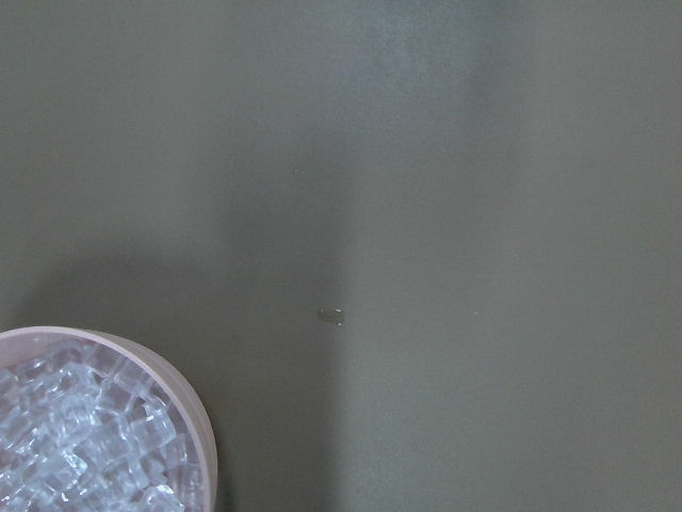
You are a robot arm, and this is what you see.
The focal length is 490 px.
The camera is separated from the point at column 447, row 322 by 37.6 centimetres.
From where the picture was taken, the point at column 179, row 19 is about 39.4 centimetres away.
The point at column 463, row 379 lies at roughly 37.4 centimetres from the camera.
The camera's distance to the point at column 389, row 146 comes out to 38.1 centimetres.
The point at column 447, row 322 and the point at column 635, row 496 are 18.9 centimetres apart.
